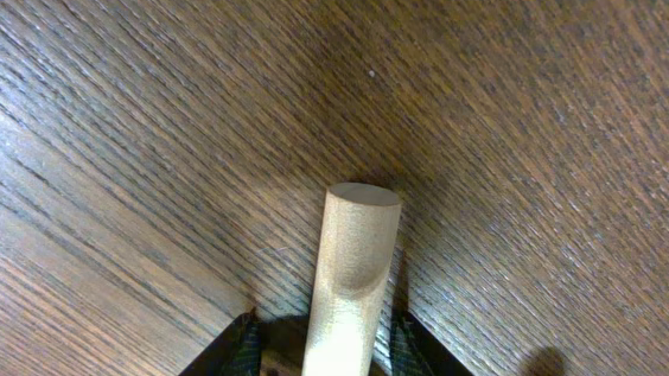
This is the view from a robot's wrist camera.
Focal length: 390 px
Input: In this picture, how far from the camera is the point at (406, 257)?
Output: Approximately 9.3 cm.
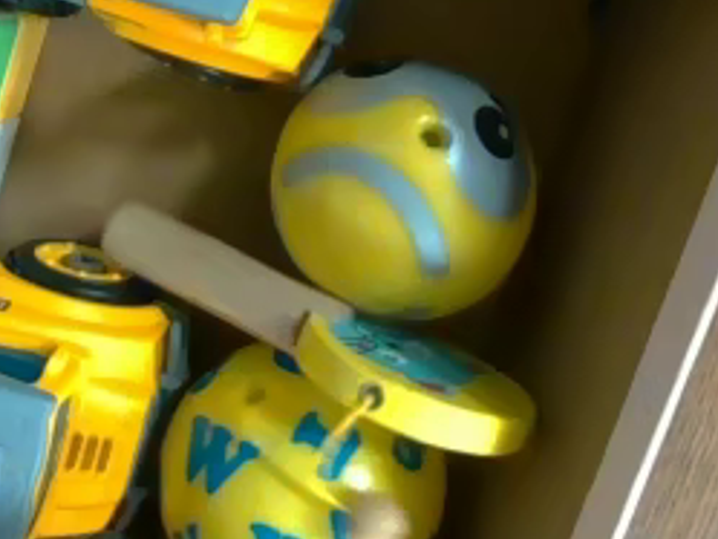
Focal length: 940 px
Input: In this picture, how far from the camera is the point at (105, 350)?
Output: Approximately 20.2 cm.
